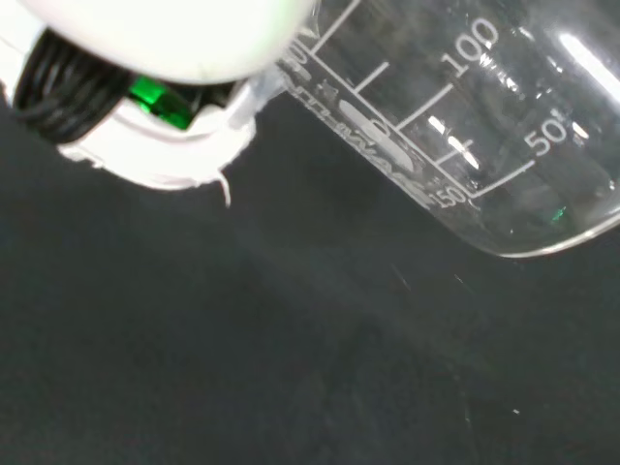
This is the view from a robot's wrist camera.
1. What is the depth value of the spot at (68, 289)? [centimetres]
~24.3 centimetres
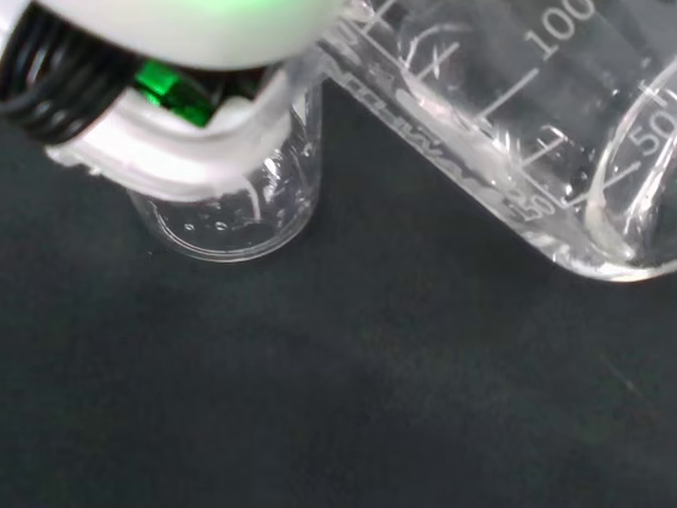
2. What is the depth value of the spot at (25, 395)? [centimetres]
~22.0 centimetres
